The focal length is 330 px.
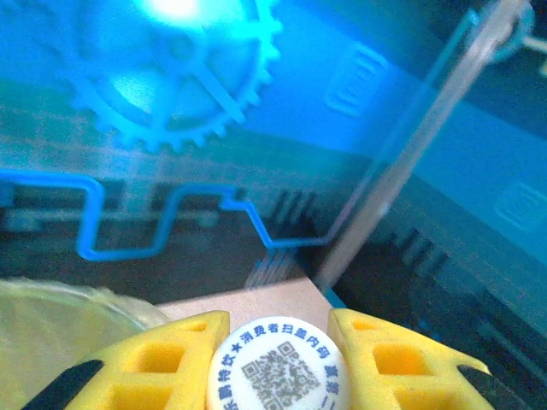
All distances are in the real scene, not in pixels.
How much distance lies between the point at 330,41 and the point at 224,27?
184 millimetres

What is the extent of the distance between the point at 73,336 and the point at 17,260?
0.688ft

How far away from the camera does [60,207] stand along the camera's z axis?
0.442m

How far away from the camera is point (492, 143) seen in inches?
27.15

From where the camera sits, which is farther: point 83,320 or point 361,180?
point 361,180

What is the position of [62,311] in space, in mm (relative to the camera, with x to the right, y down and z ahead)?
(-196, 100, 307)

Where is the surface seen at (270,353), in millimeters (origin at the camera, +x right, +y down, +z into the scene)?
(-1, 32, 72)

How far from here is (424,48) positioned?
648mm

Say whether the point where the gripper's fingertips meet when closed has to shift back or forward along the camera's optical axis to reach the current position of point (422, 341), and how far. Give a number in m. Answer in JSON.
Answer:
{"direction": "back", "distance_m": 0.022}

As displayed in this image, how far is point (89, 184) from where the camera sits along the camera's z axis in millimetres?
446

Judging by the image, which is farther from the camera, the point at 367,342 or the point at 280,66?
the point at 280,66

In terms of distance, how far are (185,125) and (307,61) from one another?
21.5cm

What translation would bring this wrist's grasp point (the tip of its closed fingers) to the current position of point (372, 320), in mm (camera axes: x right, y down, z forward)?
(23, -6, -12)

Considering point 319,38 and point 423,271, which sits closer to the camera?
point 319,38

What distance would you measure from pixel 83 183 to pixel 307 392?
46.0 centimetres

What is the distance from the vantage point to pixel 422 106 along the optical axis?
760 mm

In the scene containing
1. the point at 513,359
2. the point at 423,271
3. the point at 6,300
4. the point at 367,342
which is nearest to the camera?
the point at 367,342

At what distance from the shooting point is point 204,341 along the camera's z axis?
7.1 cm

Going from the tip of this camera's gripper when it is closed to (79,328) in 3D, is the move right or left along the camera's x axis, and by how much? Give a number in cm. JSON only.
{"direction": "left", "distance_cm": 18.8}

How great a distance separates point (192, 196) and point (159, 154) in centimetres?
10.3

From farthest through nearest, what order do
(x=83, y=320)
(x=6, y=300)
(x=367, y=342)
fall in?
1. (x=83, y=320)
2. (x=6, y=300)
3. (x=367, y=342)

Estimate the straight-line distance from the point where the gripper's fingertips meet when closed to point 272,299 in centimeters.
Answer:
77.0

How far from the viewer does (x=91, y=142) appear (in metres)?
0.414

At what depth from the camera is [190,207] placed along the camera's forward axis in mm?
567

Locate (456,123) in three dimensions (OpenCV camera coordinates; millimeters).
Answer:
(413, -183, 743)

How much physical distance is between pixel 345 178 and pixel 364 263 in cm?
28.1

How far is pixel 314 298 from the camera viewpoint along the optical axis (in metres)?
0.911
